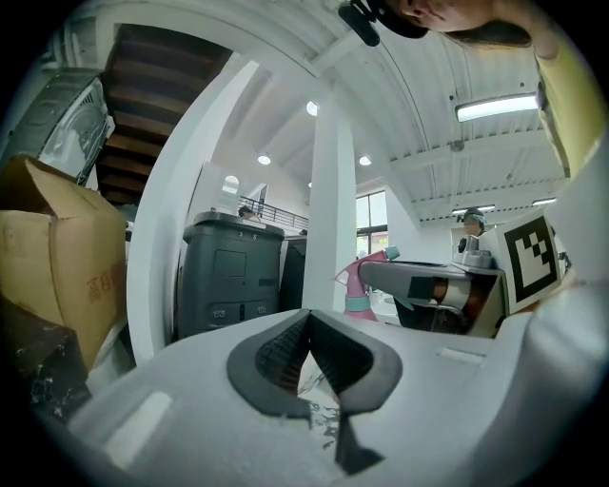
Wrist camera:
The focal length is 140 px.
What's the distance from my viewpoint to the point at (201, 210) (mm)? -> It's roughly 1312 millimeters from the lens.
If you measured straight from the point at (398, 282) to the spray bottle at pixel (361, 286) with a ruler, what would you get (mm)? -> approx 50 millimeters
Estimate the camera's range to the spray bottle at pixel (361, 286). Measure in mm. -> Close to 156 millimeters.
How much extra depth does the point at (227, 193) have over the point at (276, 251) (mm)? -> 664 millimeters more distance.
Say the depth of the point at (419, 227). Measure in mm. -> Maybe 4379 millimeters.
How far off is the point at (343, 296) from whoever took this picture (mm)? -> 721 millimeters, roughly.
